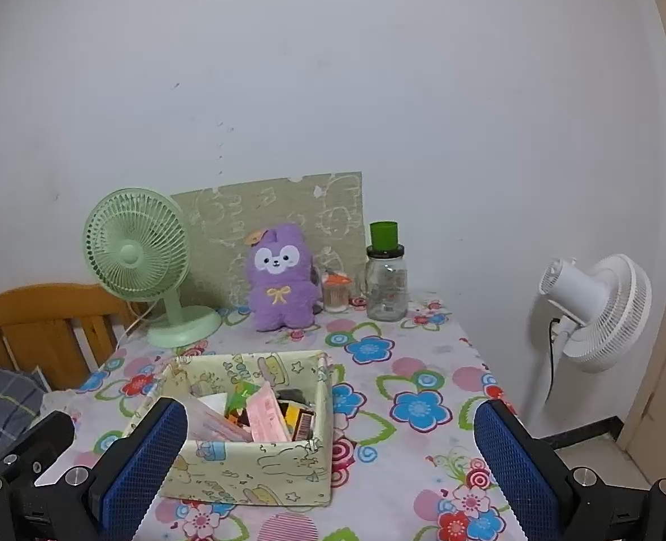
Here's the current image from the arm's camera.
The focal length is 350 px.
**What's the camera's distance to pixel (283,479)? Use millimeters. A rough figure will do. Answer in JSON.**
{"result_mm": 266}

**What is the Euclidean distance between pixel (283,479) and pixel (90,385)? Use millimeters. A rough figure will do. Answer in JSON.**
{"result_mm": 470}

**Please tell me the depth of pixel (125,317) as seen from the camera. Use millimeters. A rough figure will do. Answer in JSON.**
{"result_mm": 769}

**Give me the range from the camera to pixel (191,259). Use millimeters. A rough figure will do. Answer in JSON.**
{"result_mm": 771}

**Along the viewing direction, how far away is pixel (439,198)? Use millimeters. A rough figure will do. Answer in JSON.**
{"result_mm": 740}

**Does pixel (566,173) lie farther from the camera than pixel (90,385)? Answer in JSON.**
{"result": true}

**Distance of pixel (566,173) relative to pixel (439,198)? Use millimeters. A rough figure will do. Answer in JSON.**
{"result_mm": 367}

